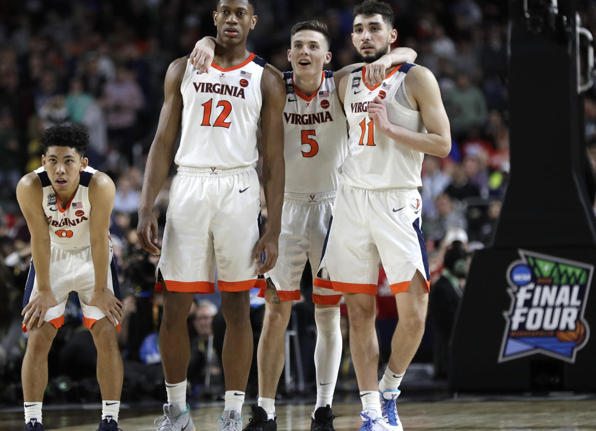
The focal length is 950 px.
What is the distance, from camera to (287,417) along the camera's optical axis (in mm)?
7299

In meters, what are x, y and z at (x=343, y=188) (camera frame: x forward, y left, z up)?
(5.76, -0.28, 0.16)

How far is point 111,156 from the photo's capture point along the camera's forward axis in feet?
48.3

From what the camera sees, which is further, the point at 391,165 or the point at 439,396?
the point at 439,396

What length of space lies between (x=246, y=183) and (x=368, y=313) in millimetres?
1052

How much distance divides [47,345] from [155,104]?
35.2ft

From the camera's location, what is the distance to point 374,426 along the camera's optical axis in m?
5.45

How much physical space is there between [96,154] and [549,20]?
8525mm

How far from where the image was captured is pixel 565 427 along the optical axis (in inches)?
237

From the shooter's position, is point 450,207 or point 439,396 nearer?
point 439,396

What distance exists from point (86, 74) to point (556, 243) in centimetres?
998

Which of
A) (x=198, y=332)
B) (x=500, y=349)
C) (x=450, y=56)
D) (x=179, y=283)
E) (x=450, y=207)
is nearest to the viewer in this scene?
(x=179, y=283)

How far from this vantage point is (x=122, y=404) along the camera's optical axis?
8.99m

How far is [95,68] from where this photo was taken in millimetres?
15643

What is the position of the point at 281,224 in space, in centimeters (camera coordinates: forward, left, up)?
(590, 10, -6)

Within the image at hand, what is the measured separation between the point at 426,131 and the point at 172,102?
1531 mm

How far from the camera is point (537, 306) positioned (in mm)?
7710

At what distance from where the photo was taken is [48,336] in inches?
217

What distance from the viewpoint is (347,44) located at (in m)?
15.8

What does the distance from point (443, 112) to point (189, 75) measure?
1.52m

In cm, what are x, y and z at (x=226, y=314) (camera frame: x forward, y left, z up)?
(560, 42, -58)

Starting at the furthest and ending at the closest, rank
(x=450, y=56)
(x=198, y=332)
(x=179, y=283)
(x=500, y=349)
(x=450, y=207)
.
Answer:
(x=450, y=56), (x=450, y=207), (x=198, y=332), (x=500, y=349), (x=179, y=283)

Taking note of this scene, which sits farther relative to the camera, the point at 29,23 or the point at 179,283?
the point at 29,23
